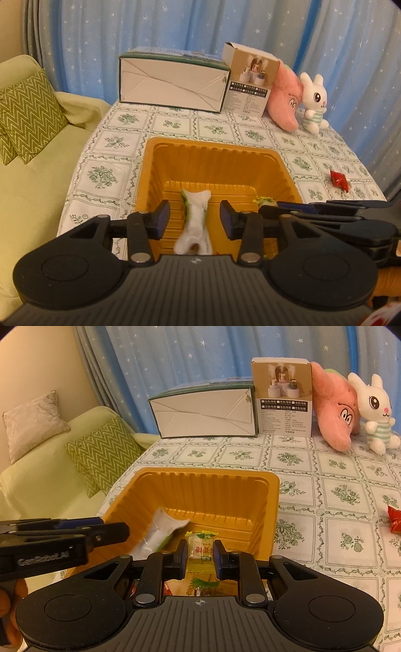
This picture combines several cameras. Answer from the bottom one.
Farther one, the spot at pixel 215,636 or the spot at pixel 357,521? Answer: spot at pixel 357,521
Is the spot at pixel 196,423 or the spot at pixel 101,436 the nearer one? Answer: spot at pixel 196,423
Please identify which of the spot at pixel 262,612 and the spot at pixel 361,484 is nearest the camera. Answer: spot at pixel 262,612
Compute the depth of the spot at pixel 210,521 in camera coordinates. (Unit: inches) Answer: 10.7
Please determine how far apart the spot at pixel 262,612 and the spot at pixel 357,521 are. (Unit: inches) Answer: 10.0
